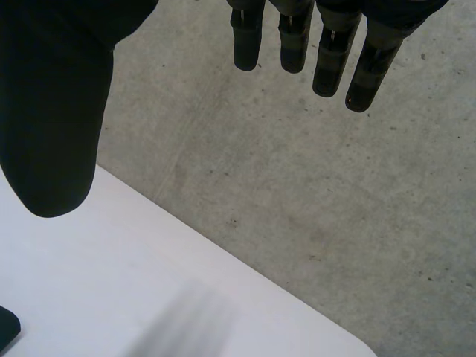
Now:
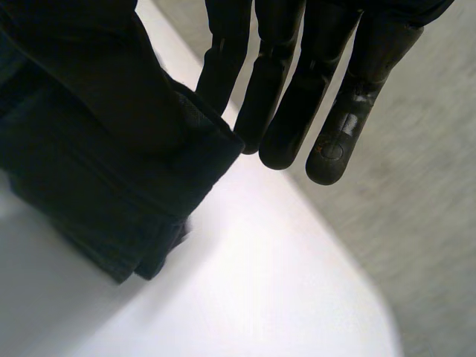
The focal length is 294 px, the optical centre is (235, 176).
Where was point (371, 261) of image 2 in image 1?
[344, 314]
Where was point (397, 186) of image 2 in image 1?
[335, 245]
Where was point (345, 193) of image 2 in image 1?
[298, 264]
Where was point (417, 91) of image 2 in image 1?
[317, 169]
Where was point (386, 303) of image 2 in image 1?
[373, 348]
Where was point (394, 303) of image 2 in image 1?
[379, 345]
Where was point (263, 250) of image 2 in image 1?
out of view
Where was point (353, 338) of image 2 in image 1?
out of view
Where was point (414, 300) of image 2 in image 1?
[393, 337]
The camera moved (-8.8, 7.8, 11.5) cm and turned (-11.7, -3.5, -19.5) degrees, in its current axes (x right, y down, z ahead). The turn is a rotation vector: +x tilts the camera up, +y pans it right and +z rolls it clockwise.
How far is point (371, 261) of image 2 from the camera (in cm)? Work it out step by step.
In image 1: (344, 314)
Lens distortion: small
Corrected for the turn = (344, 314) rotated by (11.7, 3.5, 19.5) degrees = (315, 278)
Shift in x = 315 − 371 = -56 px
Pixels from centre = 315 − 235 = 80 px
Depth = (focal length × move right − pixels from centre × move ahead) ÷ shift = (294 × (-8.8) − 80 × 11.5) ÷ (-56) = (-2587.2 − 920) ÷ (-56) = -3507.2 ÷ (-56) = 62.6 cm
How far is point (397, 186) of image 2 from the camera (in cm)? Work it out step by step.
In image 1: (335, 245)
Lens distortion: small
Corrected for the turn = (335, 245) rotated by (11.7, 3.5, 19.5) degrees = (332, 217)
Shift in x = 332 − 397 = -65 px
Pixels from centre = 332 − 235 = 97 px
Depth = (focal length × move right − pixels from centre × move ahead) ÷ shift = (294 × (-8.8) − 97 × 11.5) ÷ (-65) = (-2587.2 − 1115.5) ÷ (-65) = -3702.7 ÷ (-65) = 57.0 cm
